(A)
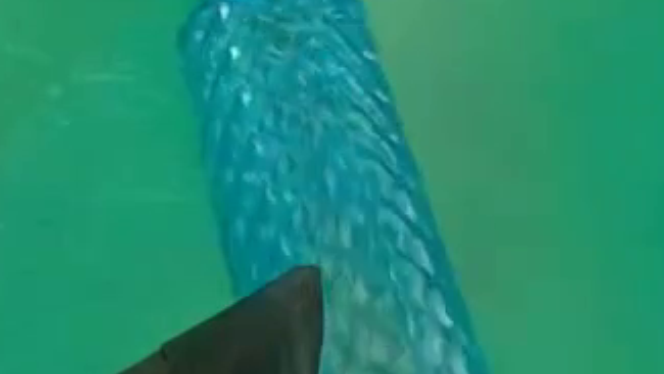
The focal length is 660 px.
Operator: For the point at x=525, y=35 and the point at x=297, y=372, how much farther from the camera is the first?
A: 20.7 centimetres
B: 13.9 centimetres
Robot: B
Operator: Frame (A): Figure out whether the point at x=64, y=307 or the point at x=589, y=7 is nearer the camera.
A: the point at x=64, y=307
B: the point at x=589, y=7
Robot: A
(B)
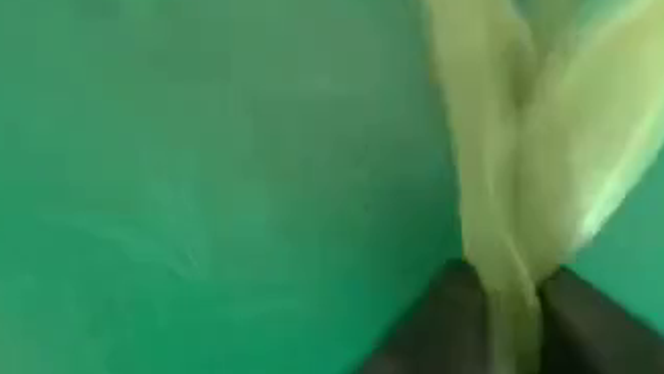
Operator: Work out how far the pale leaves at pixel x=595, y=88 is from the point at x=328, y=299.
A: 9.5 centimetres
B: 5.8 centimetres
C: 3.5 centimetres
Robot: B
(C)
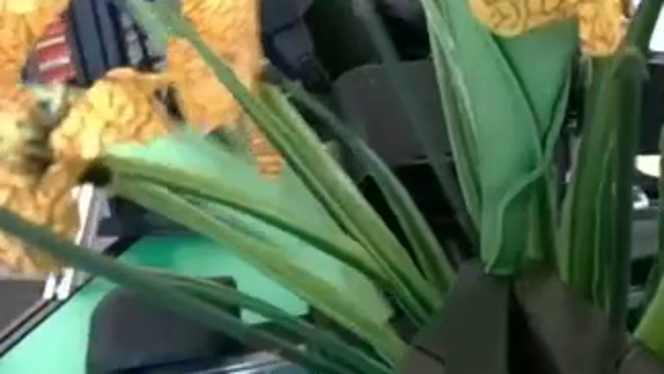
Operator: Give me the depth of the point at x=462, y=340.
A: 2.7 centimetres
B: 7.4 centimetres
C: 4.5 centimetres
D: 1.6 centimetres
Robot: B
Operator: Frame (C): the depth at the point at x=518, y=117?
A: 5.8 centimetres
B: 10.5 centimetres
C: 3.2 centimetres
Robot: B
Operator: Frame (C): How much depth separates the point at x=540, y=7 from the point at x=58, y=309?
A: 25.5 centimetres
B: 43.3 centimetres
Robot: B
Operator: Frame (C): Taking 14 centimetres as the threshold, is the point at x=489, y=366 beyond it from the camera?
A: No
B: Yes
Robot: A
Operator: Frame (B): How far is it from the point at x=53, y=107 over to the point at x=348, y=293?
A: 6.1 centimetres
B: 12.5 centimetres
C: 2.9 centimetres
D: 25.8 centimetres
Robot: A
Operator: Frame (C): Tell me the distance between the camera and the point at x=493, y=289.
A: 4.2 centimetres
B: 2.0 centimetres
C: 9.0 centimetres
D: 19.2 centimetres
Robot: C
